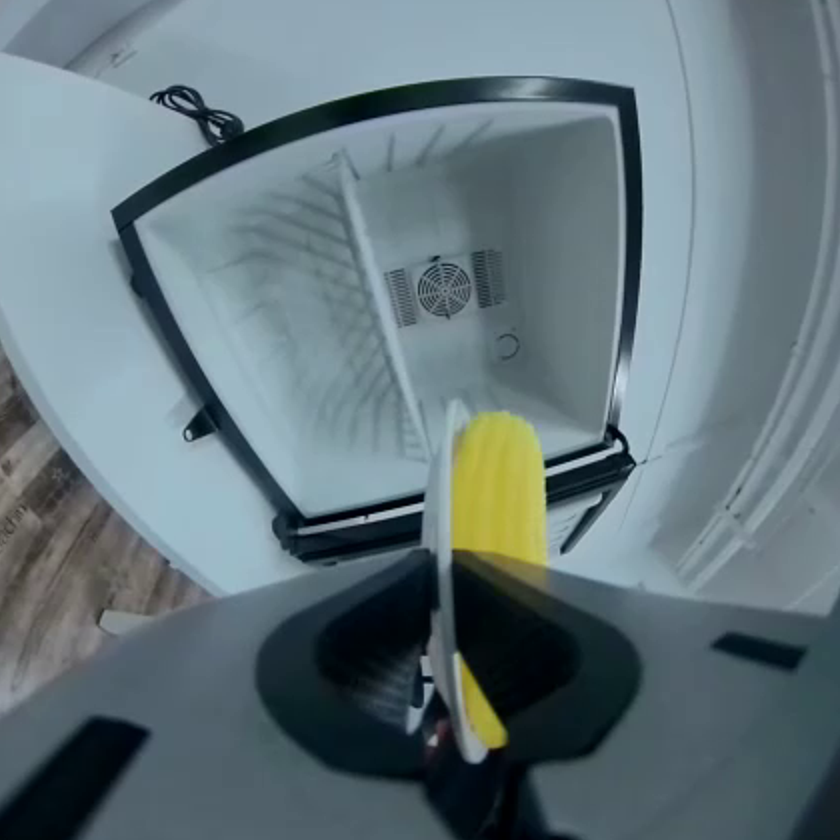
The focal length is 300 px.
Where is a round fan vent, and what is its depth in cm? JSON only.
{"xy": [443, 289], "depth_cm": 43.9}
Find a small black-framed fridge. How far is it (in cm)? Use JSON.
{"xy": [311, 317], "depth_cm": 42.7}
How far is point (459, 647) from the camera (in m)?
0.099
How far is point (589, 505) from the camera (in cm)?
38.9
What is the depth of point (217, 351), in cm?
25.2
